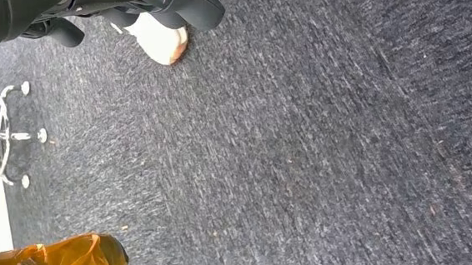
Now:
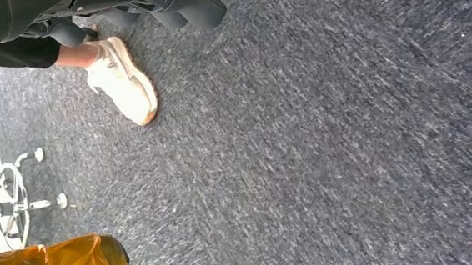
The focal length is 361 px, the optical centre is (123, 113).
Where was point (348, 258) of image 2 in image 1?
[280, 230]
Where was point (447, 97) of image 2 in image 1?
[395, 109]
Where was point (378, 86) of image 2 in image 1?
[341, 87]
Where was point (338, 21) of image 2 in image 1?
[322, 17]
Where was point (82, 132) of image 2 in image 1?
[68, 75]
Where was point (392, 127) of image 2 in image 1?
[343, 127]
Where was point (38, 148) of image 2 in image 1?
[25, 82]
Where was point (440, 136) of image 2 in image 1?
[380, 142]
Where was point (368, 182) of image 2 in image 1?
[312, 170]
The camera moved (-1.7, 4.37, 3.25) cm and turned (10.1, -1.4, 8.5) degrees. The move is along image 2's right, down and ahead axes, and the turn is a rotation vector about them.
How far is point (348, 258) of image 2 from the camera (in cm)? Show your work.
Match in image 1: (280, 230)
Lens distortion: small
With the camera's turn undone = (280, 230) rotated by (-10.1, 1.4, -8.5) degrees = (324, 279)
Shift in x = 324 - 348 = -24 px
Pixels from centre = 324 - 123 = 201 px
Depth = (focal length * move right - pixels from centre * move ahead) / shift = (361 * (-1.7) - 201 * 3.25) / (-24) = (-613.7 - 653.25) / (-24) = -1266.95 / (-24) = 52.8 cm
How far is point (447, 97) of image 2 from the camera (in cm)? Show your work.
Match in image 1: (395, 109)
Lens distortion: too large to triangulate
Estimated depth: about 43.8 cm
